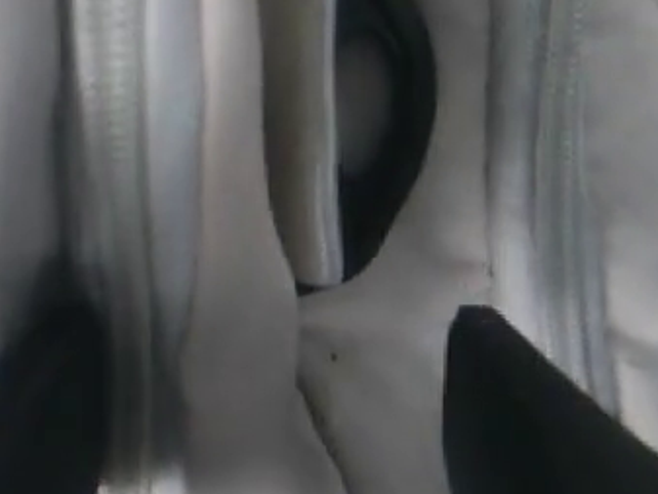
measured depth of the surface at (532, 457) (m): 0.092
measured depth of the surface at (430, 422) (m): 0.179
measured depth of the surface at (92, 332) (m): 0.112
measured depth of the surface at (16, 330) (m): 0.115
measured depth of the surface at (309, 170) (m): 0.143
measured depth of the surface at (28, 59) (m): 0.104
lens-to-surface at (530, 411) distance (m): 0.095
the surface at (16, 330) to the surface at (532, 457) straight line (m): 0.060
